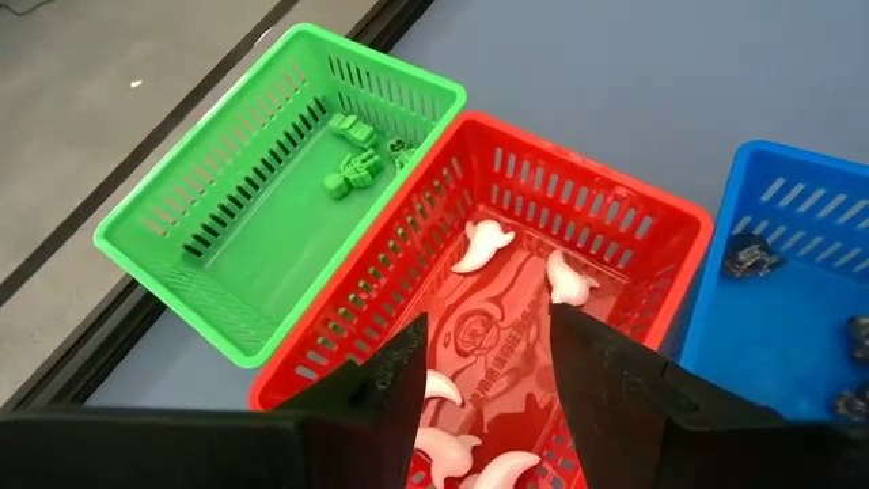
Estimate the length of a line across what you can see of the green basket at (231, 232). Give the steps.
Physical size: about 15.0 cm
Opposite edges: (170, 307), (385, 54)
Size in the image = sqrt((385 - 170)^2 + (307 - 54)^2) = 332 px
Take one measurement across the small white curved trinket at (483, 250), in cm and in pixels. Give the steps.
Physical size: about 2.6 cm
Opposite edges: (477, 269), (493, 220)
Size in the image = sqrt((493 - 477)^2 + (269 - 220)^2) = 52 px
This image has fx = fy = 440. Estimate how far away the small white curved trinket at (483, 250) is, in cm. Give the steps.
Distance = focal length * physical size / size in the image = 440 * 2.6 / 52 = 22.0 cm
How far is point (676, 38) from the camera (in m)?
0.27
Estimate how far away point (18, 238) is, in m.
1.23
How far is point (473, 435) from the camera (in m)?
0.19
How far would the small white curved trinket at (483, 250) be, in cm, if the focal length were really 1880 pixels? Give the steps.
Distance = focal length * physical size / size in the image = 1880 * 2.6 / 52 = 94.0 cm
